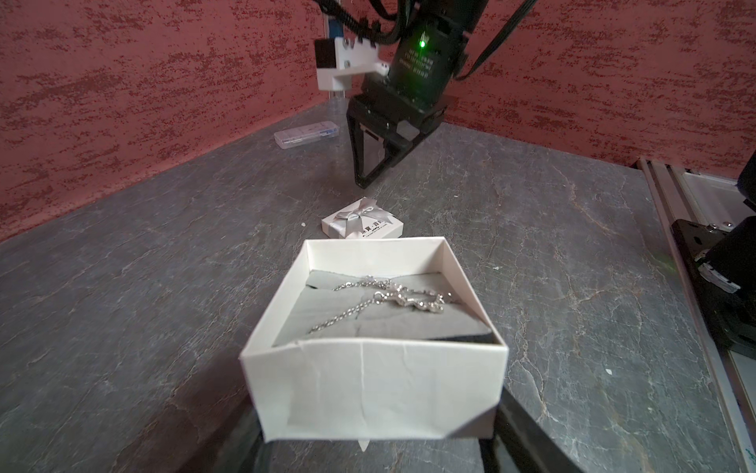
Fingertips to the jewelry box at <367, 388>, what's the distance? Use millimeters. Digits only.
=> 27
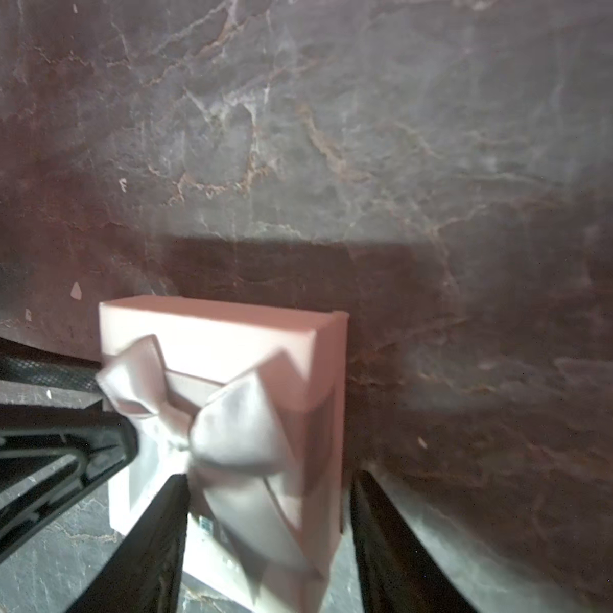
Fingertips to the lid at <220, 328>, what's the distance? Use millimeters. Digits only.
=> 46
